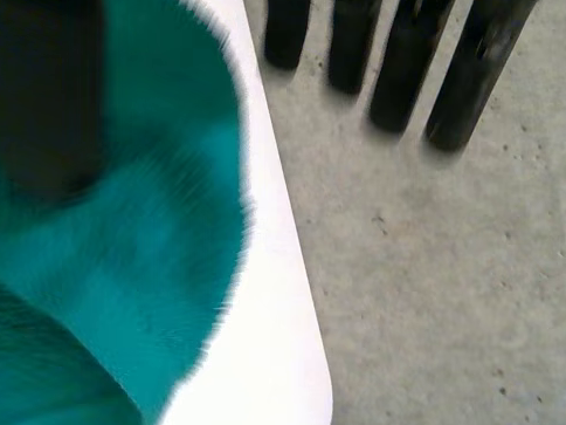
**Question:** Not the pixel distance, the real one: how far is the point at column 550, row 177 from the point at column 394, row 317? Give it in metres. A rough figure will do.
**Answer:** 0.24 metres.

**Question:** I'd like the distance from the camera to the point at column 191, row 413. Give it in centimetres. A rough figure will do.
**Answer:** 31 centimetres.

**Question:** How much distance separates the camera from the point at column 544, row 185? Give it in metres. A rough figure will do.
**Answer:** 0.50 metres.

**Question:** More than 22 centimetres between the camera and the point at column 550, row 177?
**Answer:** Yes.

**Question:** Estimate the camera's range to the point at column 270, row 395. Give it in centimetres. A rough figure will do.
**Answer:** 43 centimetres.

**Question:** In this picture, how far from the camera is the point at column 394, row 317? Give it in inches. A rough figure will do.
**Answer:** 23 inches.

